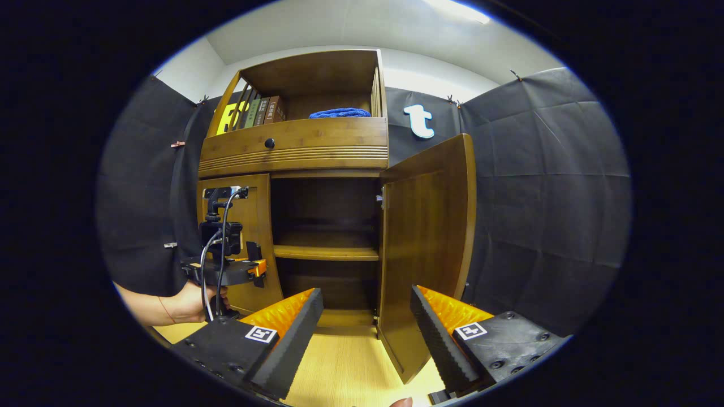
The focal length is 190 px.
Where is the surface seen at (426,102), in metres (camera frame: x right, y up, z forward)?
(0.434, 0.817, 0.992)

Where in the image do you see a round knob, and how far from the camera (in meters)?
(270,143), 0.353 meters

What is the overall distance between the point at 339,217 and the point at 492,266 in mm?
855

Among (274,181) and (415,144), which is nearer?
(274,181)

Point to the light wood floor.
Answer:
(345,367)

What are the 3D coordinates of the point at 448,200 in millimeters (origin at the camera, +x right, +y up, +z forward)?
(78, 8, 152)

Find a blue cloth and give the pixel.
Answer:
(337, 113)

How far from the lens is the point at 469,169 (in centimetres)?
12.4

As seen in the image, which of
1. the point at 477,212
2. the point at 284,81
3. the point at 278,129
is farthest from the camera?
the point at 477,212

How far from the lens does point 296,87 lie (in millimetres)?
633

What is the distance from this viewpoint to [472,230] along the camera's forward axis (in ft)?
0.418

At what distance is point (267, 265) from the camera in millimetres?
384

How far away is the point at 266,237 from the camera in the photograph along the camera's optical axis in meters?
0.383

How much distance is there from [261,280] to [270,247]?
0.100m

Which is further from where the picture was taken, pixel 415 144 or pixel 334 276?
pixel 415 144

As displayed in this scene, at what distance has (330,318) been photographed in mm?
474

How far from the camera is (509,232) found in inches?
26.49

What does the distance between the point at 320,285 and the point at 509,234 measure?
0.930 m

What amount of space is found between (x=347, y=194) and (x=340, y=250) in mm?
359

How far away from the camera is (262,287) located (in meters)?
0.357
